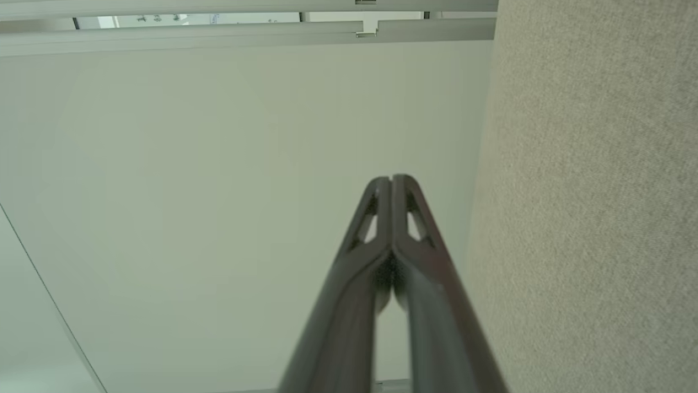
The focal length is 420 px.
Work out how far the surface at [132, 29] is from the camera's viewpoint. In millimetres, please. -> 681 millimetres.
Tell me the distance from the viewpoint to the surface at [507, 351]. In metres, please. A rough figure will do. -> 0.37 metres.
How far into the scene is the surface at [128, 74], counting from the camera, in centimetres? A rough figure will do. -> 73 centimetres.
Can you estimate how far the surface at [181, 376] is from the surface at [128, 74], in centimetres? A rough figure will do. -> 85 centimetres.
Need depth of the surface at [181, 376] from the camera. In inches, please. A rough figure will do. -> 47 inches.
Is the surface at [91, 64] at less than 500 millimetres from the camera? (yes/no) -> No.
